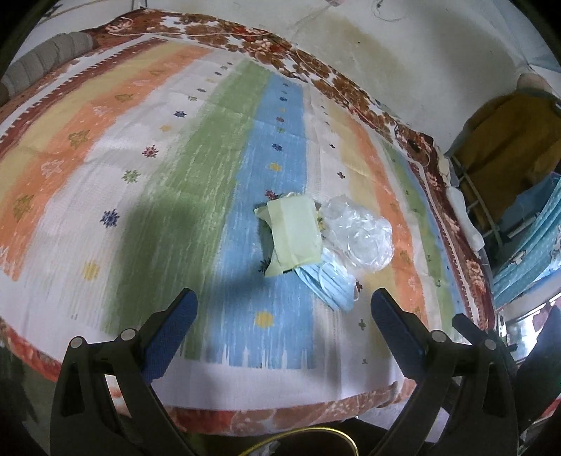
Locate a striped bedspread and estimate the distance from the camera (centimetres).
column 196, row 175, 26 cm
What's the camera depth reading for the spot at pixel column 381, row 343? A rough figure will do. Answer in a sentence.
The camera is separated from the spot at pixel column 381, row 343 by 26 cm.
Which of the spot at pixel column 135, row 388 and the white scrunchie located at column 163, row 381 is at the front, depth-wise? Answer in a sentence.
I can't answer that: there isn't a white scrunchie in the photo.
Of the spot at pixel column 243, row 256 and the spot at pixel column 394, row 284, which one is farther from the camera? Answer in a sentence.
In this photo, of the spot at pixel column 394, row 284 and the spot at pixel column 243, row 256, the more distant one is the spot at pixel column 394, row 284.
